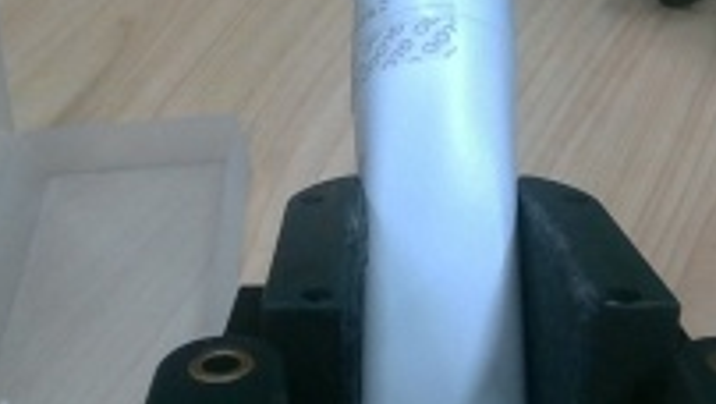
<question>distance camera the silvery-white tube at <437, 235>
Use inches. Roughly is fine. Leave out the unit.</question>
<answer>4</answer>
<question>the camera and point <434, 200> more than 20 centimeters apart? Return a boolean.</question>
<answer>false</answer>
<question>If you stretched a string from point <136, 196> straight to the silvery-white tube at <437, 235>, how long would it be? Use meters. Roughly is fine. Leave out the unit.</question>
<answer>0.16</answer>
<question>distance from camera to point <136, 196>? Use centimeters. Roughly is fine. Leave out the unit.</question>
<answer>24</answer>
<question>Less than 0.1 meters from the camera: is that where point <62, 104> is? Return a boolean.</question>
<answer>false</answer>
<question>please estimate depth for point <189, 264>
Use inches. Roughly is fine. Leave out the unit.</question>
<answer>9</answer>
